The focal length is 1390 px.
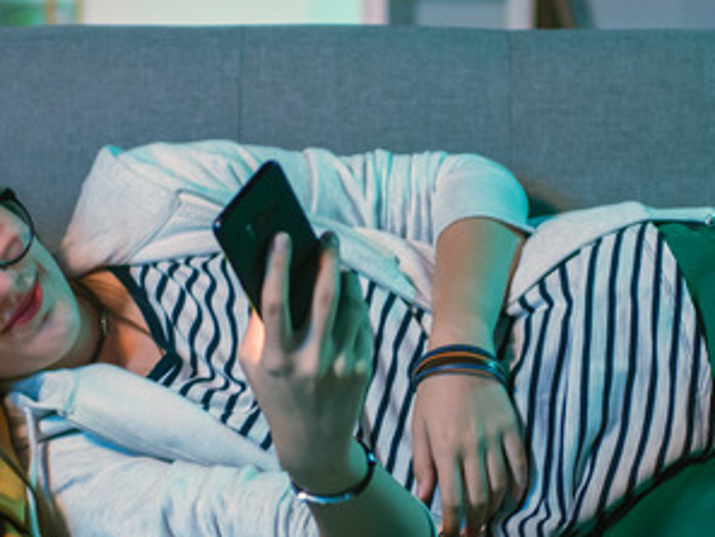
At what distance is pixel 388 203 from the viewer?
4.74ft

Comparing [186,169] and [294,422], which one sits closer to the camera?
[294,422]

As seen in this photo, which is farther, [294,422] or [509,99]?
[509,99]

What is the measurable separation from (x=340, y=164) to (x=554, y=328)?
341 millimetres

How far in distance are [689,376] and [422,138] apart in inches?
19.0

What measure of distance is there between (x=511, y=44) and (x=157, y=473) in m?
0.68

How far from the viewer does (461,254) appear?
1290mm

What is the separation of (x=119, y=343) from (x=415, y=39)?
51cm

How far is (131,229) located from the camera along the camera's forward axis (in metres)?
1.39

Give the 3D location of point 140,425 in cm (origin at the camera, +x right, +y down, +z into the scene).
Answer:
(-19, 14, 124)

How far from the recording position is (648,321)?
1240 millimetres

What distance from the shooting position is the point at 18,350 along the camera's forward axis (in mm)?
1254

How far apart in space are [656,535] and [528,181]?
539mm

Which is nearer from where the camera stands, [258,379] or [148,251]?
[258,379]

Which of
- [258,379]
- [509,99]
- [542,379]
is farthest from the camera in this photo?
[509,99]

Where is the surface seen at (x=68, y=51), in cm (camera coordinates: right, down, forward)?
(-34, -25, 162)

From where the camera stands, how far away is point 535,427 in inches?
47.4

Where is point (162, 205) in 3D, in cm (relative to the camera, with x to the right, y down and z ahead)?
(-19, -6, 139)

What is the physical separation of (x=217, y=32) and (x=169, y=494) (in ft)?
2.16

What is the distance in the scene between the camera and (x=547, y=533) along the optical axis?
1176mm

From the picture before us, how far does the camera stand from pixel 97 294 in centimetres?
141

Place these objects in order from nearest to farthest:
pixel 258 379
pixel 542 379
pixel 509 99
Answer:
pixel 258 379 < pixel 542 379 < pixel 509 99

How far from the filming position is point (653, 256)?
128 cm
